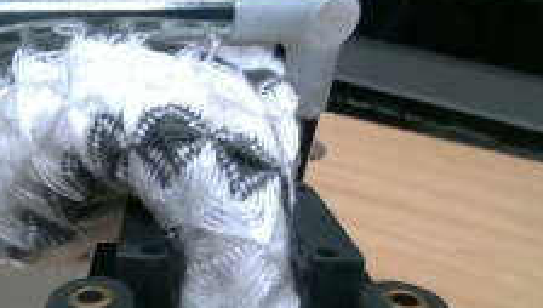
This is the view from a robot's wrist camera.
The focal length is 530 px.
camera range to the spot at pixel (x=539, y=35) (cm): 164.0
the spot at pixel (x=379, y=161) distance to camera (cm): 47.8
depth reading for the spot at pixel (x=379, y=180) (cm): 44.8
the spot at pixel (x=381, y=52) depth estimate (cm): 169.7
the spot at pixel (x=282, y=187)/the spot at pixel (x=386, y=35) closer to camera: spot at pixel (x=282, y=187)
